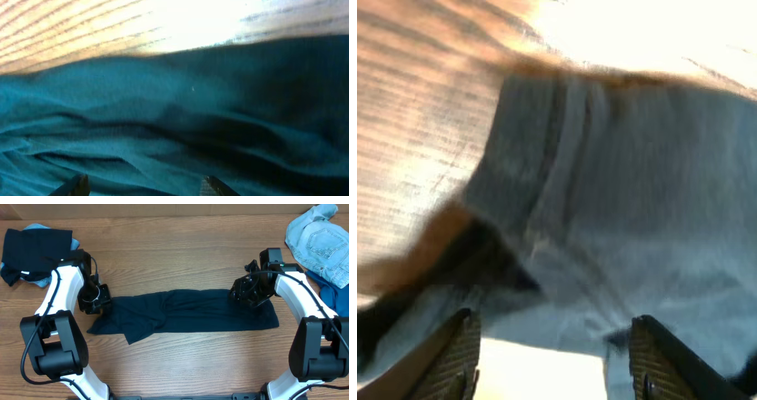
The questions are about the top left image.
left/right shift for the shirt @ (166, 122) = right: 1.5 cm
